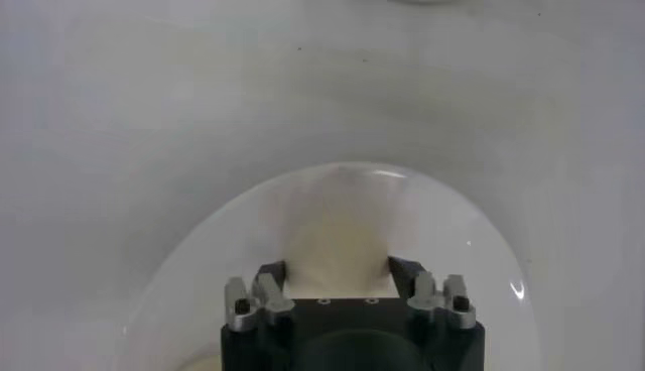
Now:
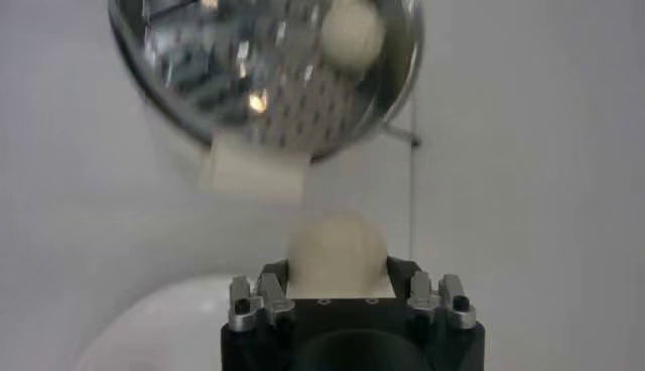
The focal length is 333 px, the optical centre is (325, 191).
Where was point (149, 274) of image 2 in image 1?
[252, 179]
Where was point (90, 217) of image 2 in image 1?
[150, 71]
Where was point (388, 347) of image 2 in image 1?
on the gripper
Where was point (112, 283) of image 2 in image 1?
[193, 191]
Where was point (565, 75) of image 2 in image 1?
out of view
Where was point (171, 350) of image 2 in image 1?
hidden
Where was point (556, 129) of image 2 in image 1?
out of view
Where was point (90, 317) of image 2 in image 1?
[160, 246]
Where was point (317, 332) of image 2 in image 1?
on the gripper
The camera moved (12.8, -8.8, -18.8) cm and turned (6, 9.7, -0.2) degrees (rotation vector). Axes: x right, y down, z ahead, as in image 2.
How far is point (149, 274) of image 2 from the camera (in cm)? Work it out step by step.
Same point in image 1: (252, 179)
Lens distortion: small
Without the rotation = (252, 179) rotated by (-6, -9.7, 0.2) degrees = (190, 214)
Disparity in y = 214 - 274 = -60 px
Pixels from centre = 214 - 191 = 23 px
Depth = (focal length * move down - pixels from centre * move ahead) / disparity = (333 * (-8.8) - 23 * (-18.8)) / (-60) = (-2930.4 - (-432.4)) / (-60) = -2498 / (-60) = 41.6 cm
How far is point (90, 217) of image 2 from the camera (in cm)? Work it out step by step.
Same point in image 1: (150, 71)
Lens distortion: small
Without the rotation = (150, 71) rotated by (-6, -9.7, 0.2) degrees = (78, 97)
Disparity in y = 97 - 217 = -120 px
Pixels from centre = 97 - 191 = -94 px
Depth = (focal length * move down - pixels from centre * move ahead) / disparity = (333 * (-8.8) - (-94) * (-18.8)) / (-120) = (-2930.4 - 1767.2) / (-120) = -4697.6 / (-120) = 39.1 cm
